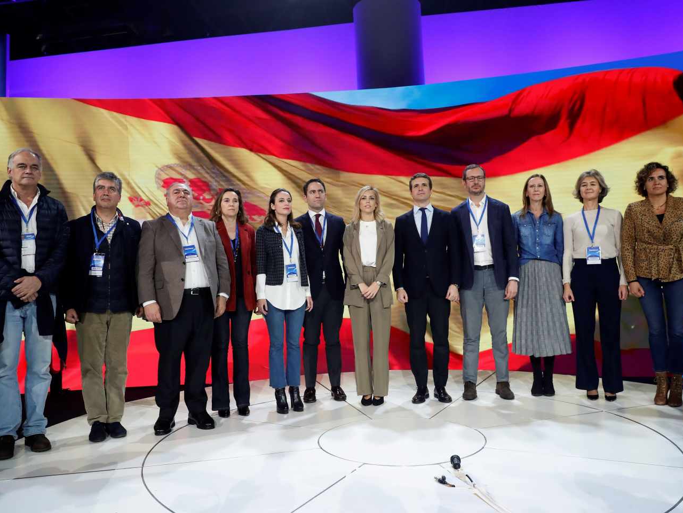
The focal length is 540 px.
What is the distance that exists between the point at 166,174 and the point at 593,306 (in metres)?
3.71

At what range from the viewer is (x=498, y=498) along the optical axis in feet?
7.27

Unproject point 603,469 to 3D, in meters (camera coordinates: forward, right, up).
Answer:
(2.52, 1.21, -0.99)

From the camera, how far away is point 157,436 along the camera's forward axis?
3230 millimetres

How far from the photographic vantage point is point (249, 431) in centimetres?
327

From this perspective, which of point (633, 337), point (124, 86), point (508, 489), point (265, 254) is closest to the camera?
point (508, 489)

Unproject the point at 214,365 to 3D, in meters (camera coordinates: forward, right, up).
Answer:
(3.61, -0.86, -0.73)

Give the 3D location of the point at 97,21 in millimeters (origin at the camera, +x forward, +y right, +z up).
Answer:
(6250, -2850, 2743)

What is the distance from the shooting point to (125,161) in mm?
4833

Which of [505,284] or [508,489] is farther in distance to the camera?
[505,284]

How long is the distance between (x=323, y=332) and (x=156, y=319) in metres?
1.26

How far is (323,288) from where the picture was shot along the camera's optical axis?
3938 millimetres

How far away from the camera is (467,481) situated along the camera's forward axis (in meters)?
2.38

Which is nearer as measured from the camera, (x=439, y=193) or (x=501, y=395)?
(x=501, y=395)

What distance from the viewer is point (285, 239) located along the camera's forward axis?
375 cm

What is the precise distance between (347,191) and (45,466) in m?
3.28

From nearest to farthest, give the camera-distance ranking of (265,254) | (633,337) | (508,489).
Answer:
(508,489) < (265,254) < (633,337)

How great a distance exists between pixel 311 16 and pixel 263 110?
197 centimetres

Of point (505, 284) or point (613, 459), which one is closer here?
point (613, 459)

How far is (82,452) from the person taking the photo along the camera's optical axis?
2.96 meters

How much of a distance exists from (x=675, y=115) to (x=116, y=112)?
15.8 feet

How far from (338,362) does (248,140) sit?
7.47 ft

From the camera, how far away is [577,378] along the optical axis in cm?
389
